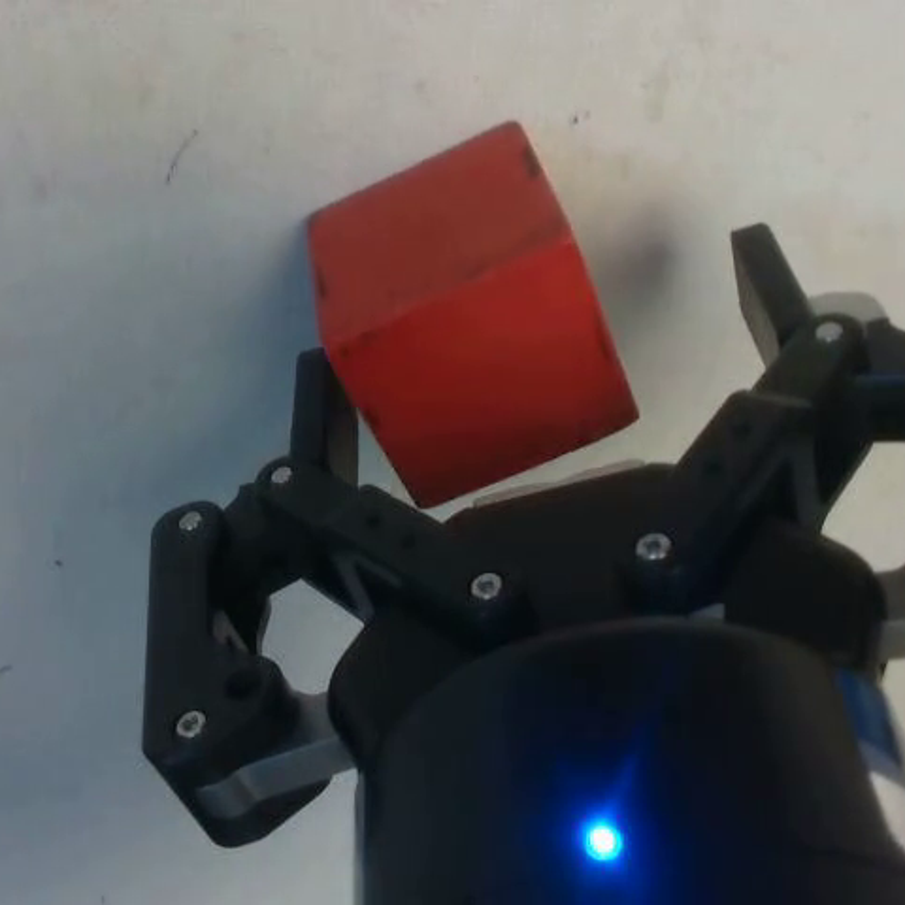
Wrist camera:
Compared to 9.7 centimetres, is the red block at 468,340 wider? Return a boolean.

false

